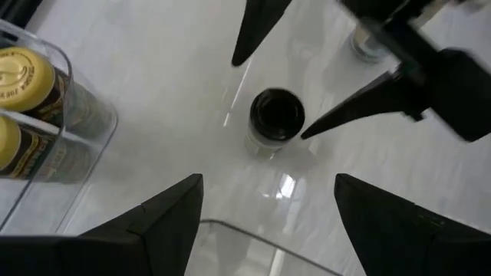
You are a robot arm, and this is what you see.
Along the gripper's pointing direction, how far is the fingertip plane from the tan lid seen at (26, 70)? A rough figure will do.
0.09 m.
The tan lid seen at (26, 70) — how much sideways and how much up or down to line up? A rough figure will do.
Left 0.18 m / up 0.04 m.
In gripper-forward terms, how far away is the black-lidded jar seen at (277, 115) from the tips? A rough figure will do.
0.10 m.
The black-lidded jar seen at (277, 115), left of the hand or right of it?
Right.
